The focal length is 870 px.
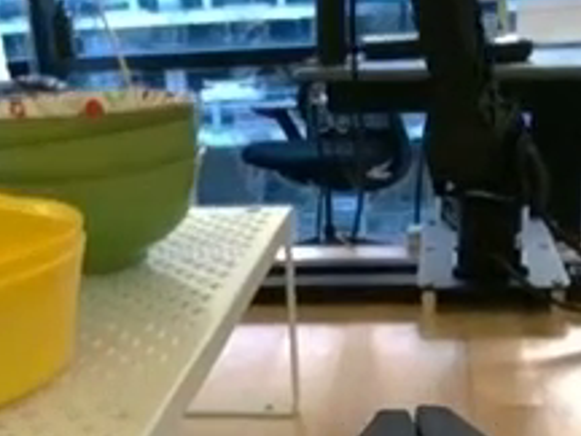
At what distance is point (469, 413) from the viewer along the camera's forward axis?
55.1 centimetres

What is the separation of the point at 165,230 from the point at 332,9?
98.2 cm

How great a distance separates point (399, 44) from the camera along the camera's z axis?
53.29 inches

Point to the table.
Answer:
(168, 318)

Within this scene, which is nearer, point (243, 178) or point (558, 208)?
point (558, 208)

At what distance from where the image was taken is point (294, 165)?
10.094 feet

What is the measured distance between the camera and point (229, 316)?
1.194 ft

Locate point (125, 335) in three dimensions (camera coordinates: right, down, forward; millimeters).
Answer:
(-65, 46, 343)

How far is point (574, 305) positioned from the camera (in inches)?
28.09

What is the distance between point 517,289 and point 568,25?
82.1 cm

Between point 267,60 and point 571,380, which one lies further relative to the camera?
point 267,60

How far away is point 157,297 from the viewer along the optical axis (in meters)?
0.384

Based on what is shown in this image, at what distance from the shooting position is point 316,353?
659mm

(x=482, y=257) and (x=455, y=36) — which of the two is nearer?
(x=455, y=36)

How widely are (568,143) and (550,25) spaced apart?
13.46 inches

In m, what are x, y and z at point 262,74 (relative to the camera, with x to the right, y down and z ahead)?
(-0.098, -0.517, 3.230)

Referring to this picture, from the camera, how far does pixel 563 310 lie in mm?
712

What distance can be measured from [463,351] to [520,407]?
0.097 metres
